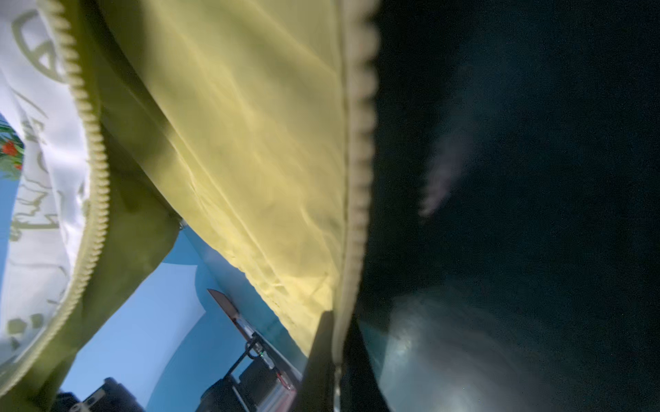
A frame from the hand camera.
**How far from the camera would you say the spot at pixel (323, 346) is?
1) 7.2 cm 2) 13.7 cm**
1

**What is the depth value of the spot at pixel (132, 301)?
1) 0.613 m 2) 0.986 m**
1

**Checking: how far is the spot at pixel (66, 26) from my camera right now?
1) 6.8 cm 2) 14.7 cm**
1

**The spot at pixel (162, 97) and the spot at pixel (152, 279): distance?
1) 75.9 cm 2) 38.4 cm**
1

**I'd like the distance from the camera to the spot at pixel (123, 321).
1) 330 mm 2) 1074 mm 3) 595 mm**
3

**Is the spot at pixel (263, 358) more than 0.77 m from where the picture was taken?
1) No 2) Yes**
1

